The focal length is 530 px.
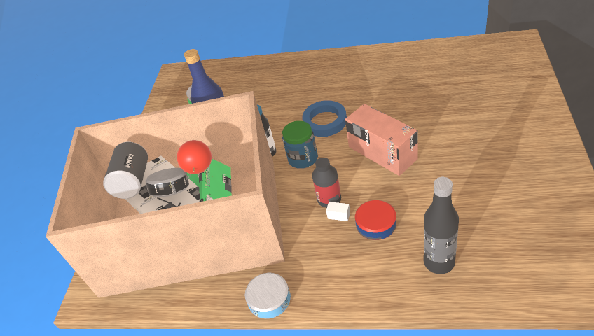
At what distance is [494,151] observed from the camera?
3.961 ft

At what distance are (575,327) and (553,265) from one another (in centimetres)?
11.7

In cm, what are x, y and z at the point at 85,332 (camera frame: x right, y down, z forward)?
(-76.6, 59.6, 192.3)

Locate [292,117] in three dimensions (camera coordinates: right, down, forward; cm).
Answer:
(-1.2, -13.5, 140.6)

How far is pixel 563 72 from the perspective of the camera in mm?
1709

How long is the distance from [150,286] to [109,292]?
85 mm

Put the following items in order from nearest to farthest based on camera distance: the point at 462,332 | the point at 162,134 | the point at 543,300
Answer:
the point at 543,300, the point at 162,134, the point at 462,332

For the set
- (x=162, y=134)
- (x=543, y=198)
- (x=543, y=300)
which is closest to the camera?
(x=543, y=300)

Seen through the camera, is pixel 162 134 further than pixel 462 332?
No

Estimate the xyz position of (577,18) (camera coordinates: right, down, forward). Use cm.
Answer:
(82.9, -44.2, 156.7)

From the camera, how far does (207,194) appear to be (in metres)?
1.132

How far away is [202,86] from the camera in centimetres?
118.2

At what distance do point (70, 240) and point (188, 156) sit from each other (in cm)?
27.0

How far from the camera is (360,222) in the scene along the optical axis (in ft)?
3.579

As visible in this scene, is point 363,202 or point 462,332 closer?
point 363,202

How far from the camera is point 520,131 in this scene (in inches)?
48.67

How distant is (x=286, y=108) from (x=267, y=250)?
19.60 inches

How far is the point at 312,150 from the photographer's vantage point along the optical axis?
124.0cm

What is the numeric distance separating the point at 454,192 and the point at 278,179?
0.401 metres

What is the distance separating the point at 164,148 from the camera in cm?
122.5

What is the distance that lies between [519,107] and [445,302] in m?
0.571

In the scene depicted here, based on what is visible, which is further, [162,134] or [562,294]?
[162,134]

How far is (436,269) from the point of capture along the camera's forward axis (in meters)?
1.010
